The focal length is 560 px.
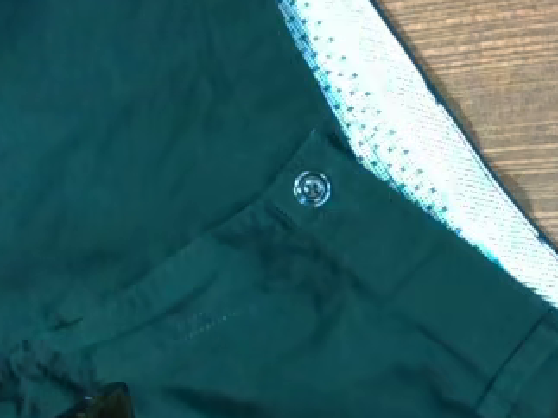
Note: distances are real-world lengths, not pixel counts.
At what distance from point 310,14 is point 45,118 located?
14.8 centimetres

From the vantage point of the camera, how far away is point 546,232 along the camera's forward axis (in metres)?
0.210

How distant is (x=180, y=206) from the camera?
0.918 ft

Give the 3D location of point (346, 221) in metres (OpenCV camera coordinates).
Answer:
(0.030, 0.006, 0.243)

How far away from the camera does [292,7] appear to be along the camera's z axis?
0.252 m

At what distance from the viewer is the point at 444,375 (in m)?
0.229

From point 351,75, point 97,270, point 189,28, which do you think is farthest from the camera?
point 97,270

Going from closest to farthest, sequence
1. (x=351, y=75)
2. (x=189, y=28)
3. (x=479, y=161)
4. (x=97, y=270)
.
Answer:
(x=479, y=161) < (x=351, y=75) < (x=189, y=28) < (x=97, y=270)

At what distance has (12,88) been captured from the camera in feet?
1.020

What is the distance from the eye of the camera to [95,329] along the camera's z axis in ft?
0.962

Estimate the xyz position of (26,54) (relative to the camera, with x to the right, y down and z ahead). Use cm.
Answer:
(-12.8, -8.0, 30.7)

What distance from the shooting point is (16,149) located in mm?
311

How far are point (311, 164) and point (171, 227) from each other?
7.9 centimetres

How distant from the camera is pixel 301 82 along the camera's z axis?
25.0cm

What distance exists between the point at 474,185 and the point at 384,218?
40 mm

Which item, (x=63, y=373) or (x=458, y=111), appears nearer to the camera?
(x=458, y=111)

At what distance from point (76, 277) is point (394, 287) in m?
0.164

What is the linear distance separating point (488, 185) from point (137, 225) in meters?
0.169

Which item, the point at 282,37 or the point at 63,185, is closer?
the point at 282,37

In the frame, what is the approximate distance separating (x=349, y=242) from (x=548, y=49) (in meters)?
0.114

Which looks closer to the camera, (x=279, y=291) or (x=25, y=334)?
(x=279, y=291)

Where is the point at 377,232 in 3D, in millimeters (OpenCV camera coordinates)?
(43, 10, 238)

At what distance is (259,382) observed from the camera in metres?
0.261
